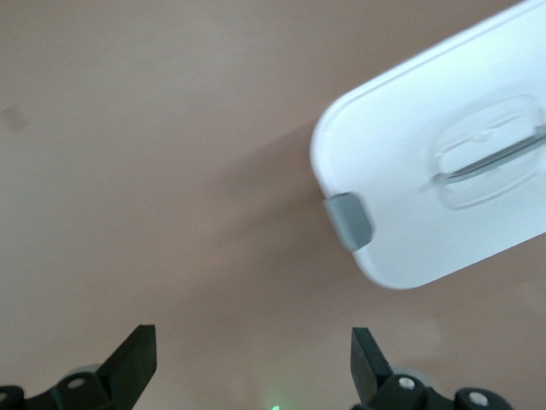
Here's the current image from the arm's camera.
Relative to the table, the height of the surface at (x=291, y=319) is 0 centimeters.
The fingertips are 34 centimeters off the table.
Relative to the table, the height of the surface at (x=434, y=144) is 15 centimeters.
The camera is 47 centimeters above the table.
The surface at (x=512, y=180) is 15 centimeters above the table.
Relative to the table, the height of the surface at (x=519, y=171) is 15 centimeters.
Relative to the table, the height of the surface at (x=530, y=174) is 15 centimeters.
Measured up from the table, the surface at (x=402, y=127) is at 15 centimeters.
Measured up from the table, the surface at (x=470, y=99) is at 15 centimeters.
